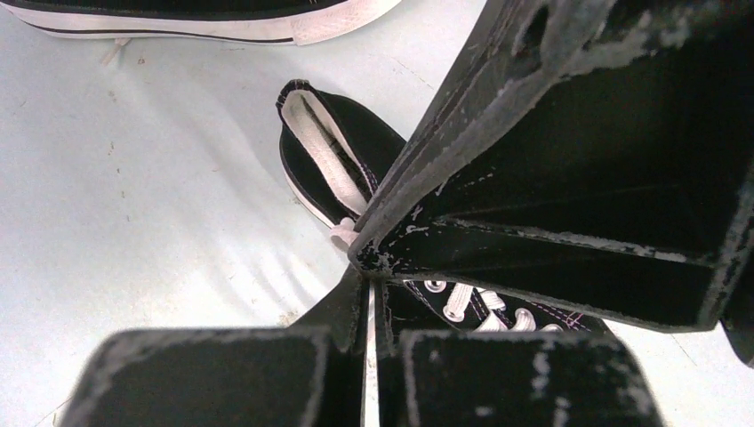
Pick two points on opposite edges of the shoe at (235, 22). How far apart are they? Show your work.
Physical span ≈ 20.2 cm
Endpoints: (26, 22), (368, 22)
Span in the image = 368 - 26 = 342 px
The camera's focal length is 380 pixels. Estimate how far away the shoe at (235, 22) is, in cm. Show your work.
Distance = focal length · physical span / span in the image = 380 · 20.2 / 342 = 22.4 cm
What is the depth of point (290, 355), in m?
0.033
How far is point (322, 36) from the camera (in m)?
0.238
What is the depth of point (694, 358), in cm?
22.9
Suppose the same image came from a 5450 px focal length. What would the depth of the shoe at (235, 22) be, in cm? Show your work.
Distance = focal length · physical span / span in the image = 5450 · 20.2 / 342 = 321.9 cm
